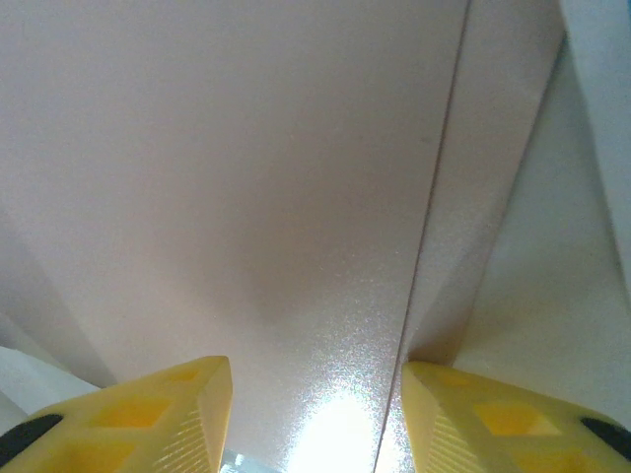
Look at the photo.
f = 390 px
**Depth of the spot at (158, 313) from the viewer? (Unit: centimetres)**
approx. 13.0 cm

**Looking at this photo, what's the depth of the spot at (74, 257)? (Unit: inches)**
approx. 5.4 in

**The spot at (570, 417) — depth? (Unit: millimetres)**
approx. 63 mm

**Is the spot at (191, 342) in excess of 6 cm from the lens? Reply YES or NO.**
YES

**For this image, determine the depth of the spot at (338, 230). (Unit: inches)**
approx. 2.8 in

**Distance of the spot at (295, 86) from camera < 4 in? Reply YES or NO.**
YES

